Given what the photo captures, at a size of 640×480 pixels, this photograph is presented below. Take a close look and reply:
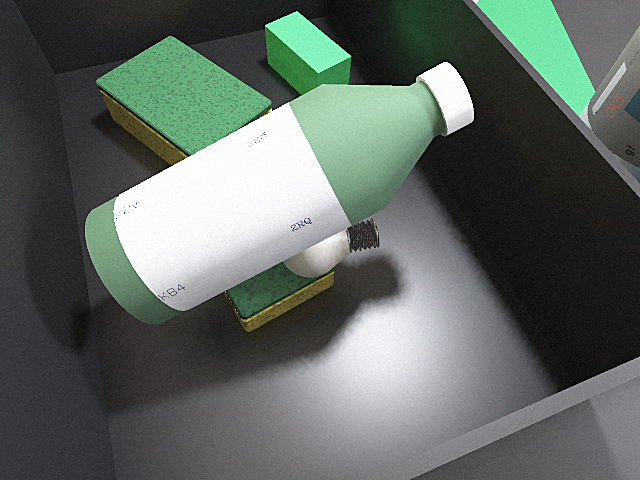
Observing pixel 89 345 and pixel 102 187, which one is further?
pixel 102 187

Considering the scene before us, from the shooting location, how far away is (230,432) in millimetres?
252

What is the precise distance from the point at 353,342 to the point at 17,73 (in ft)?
0.86

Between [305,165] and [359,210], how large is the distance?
0.106ft

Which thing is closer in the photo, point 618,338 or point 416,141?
point 416,141

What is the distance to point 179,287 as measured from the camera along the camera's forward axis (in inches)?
8.09

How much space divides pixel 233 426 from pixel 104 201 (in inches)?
7.04

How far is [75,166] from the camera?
0.34 meters

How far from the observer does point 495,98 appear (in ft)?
0.85

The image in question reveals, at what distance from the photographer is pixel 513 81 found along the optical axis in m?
0.24

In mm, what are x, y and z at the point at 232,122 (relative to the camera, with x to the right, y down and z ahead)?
(-59, -79, 316)

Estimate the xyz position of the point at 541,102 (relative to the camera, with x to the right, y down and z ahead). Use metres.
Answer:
(0.107, -0.067, 0.228)

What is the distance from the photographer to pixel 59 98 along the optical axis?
14.83 inches

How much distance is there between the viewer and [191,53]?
0.35m

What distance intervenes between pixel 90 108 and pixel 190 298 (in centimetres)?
23.9

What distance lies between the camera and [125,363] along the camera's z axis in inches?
10.61

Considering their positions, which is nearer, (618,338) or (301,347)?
(618,338)
